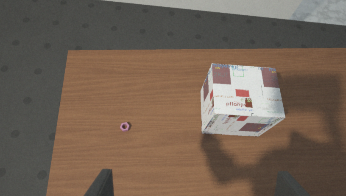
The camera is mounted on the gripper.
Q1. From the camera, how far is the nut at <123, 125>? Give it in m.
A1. 0.274

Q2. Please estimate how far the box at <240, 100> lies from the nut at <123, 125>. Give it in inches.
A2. 5.5

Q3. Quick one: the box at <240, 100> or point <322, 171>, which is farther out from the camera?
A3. point <322, 171>

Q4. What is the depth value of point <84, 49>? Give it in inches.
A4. 12.6

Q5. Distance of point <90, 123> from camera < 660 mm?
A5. yes

